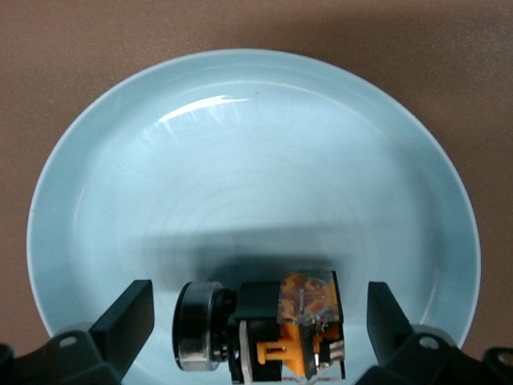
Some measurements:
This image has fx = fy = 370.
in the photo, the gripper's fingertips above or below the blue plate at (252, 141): below
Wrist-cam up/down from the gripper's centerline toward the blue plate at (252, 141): up
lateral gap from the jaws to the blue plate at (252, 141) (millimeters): 2 left
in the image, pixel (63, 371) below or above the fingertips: below
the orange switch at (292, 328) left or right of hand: right
